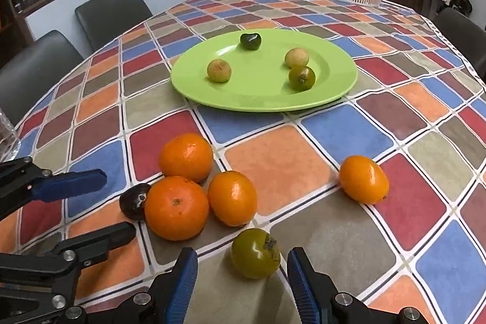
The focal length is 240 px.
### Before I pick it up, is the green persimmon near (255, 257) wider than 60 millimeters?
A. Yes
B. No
B.

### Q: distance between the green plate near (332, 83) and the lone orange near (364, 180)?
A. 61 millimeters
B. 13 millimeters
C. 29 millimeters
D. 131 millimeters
D.

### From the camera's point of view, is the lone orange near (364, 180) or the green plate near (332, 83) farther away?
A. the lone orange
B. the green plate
B.

